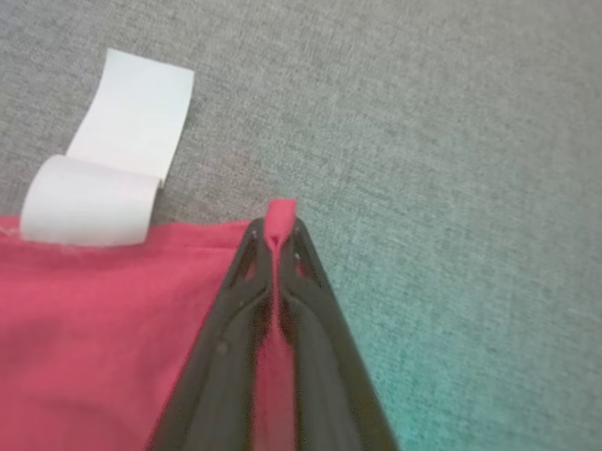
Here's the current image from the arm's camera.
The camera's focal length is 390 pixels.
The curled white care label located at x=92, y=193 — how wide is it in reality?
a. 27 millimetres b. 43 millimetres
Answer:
a
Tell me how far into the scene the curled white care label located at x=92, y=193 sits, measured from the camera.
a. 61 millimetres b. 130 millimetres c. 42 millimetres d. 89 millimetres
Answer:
d
